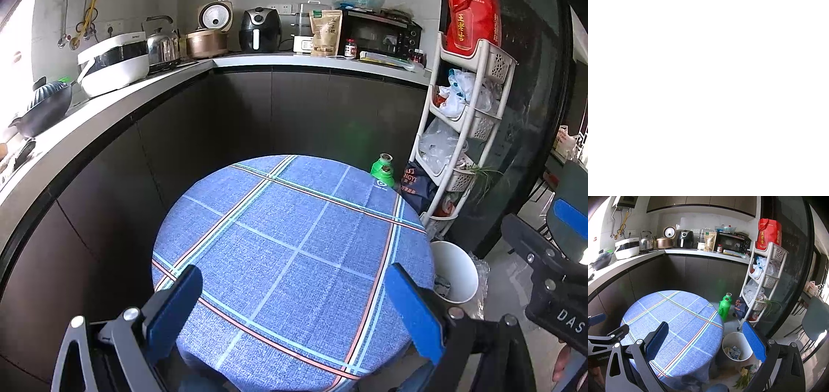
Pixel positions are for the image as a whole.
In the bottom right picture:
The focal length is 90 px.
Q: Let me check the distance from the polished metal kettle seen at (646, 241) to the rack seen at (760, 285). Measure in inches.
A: 58.1 in
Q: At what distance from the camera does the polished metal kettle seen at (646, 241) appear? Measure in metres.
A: 0.894 m
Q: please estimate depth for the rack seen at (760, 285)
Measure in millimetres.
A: 738 mm
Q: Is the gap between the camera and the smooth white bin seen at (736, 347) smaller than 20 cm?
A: no
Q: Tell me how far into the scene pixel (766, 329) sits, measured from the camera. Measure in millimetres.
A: 833 mm
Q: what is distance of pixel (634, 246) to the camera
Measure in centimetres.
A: 63.9 cm
